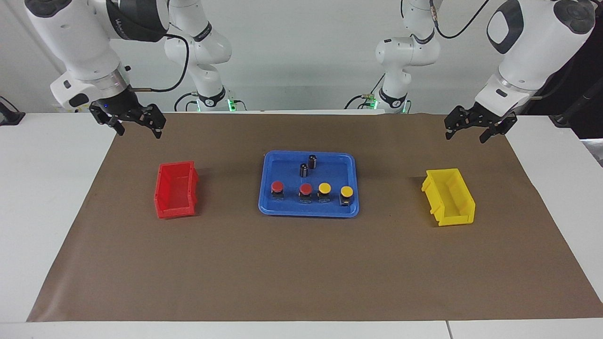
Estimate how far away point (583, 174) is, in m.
1.10
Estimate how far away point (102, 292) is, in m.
0.81
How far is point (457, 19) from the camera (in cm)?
157.5
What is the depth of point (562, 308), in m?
0.81
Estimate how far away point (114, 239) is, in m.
0.90
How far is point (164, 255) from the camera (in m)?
0.88
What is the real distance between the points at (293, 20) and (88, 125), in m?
1.09
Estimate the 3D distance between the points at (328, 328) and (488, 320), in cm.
44.1
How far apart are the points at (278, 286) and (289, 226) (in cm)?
18.8
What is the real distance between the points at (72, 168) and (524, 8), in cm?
137.9
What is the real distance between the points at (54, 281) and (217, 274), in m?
0.46
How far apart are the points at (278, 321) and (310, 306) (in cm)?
9.6
